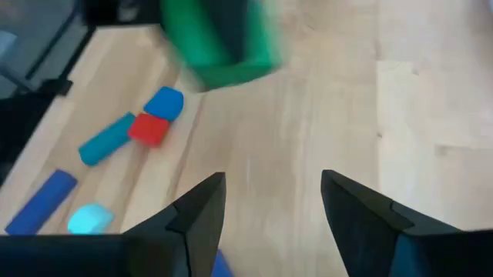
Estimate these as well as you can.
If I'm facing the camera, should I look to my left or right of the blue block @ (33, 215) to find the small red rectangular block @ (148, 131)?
left

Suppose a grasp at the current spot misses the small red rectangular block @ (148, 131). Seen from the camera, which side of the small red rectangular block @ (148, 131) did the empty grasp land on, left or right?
right

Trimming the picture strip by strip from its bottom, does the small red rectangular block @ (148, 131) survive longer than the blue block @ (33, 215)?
yes

